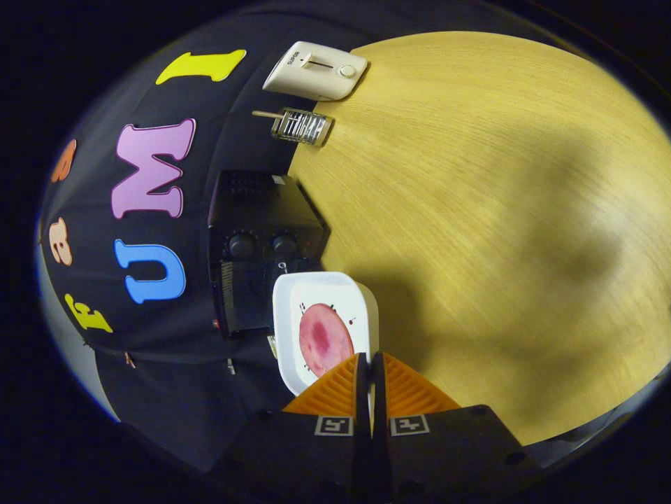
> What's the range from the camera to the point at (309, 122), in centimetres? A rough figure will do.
36
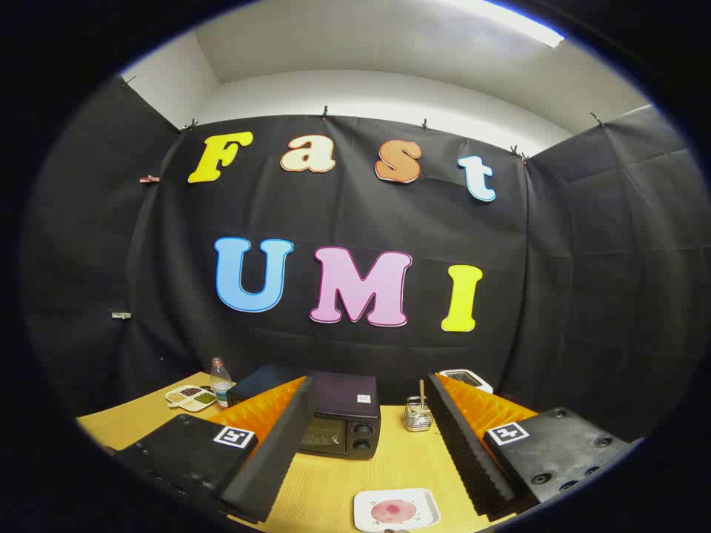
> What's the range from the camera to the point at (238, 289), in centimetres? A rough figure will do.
83
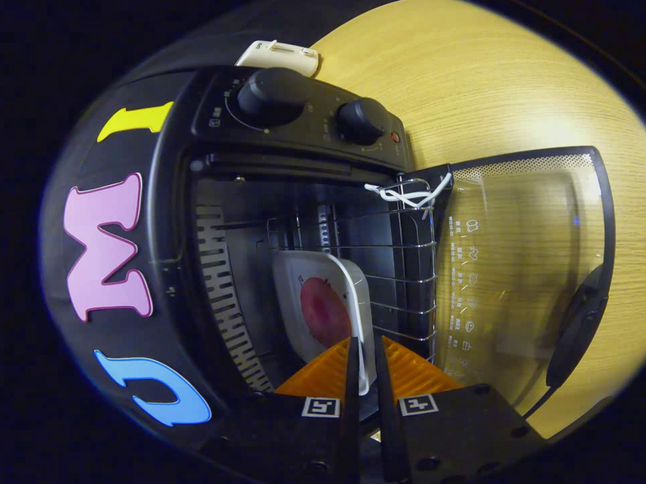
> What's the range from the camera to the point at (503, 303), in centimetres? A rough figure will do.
12
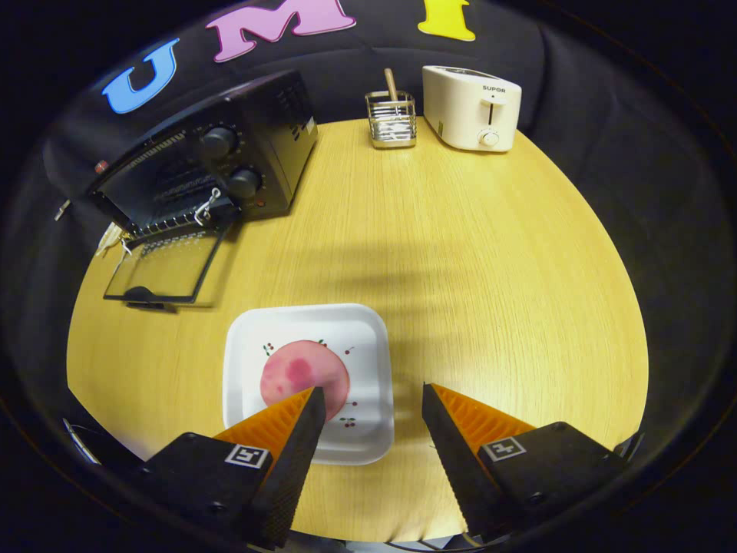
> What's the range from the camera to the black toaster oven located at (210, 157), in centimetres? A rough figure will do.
19
